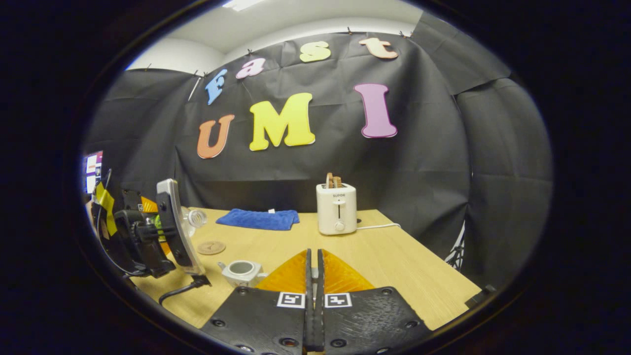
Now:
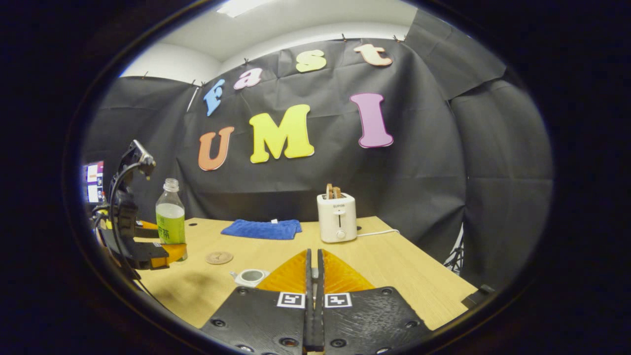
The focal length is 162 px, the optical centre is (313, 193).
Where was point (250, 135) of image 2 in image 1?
[250, 123]
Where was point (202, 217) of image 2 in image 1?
[199, 206]
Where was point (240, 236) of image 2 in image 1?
[235, 226]
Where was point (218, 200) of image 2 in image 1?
[215, 189]
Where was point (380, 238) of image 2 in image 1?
[381, 232]
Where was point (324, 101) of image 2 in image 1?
[327, 90]
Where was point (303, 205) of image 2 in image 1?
[302, 194]
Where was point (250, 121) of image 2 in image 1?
[251, 109]
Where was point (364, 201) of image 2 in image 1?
[365, 193]
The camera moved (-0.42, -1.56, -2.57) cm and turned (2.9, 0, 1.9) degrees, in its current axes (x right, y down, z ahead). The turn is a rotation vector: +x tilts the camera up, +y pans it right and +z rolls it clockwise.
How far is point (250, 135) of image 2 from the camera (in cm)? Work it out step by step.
Match in image 1: (250, 123)
Lens distortion: too large to triangulate
Depth ≈ 84.5 cm
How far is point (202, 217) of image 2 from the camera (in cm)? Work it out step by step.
Match in image 1: (199, 206)
Lens distortion: too large to triangulate
Depth ≈ 96.6 cm
